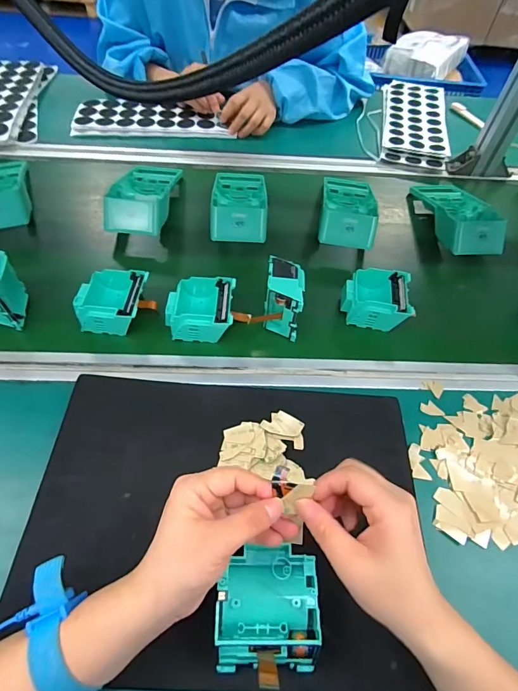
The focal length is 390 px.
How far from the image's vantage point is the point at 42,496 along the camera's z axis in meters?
0.34

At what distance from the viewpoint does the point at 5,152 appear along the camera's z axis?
67.5cm

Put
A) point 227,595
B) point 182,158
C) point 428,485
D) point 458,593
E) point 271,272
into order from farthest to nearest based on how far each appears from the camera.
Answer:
point 182,158 → point 271,272 → point 428,485 → point 458,593 → point 227,595

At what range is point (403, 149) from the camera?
718mm

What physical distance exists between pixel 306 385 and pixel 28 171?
1.931ft

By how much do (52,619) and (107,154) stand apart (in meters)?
0.70

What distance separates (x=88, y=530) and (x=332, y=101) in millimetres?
849

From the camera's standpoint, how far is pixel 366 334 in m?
0.49

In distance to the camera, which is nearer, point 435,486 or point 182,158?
point 435,486

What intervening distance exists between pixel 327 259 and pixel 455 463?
0.31m

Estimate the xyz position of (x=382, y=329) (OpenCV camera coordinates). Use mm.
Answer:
(156, -20, 492)

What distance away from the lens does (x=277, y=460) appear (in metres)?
0.37

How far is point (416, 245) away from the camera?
616mm

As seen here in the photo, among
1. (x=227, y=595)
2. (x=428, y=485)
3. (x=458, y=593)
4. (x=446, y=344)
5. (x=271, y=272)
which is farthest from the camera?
(x=446, y=344)

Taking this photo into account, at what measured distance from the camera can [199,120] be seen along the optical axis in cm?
73.3

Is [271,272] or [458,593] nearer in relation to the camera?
[458,593]

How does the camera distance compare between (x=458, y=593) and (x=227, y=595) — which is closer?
(x=227, y=595)

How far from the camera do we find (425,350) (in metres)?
0.48

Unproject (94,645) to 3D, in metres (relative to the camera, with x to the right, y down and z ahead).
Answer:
(-0.099, 0.180, 0.233)

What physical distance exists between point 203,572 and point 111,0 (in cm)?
99.9

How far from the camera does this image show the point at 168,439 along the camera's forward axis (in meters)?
0.38

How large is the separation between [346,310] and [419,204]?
0.30 m

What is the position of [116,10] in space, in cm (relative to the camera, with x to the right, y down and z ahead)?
(-27.6, -64.7, 75.0)
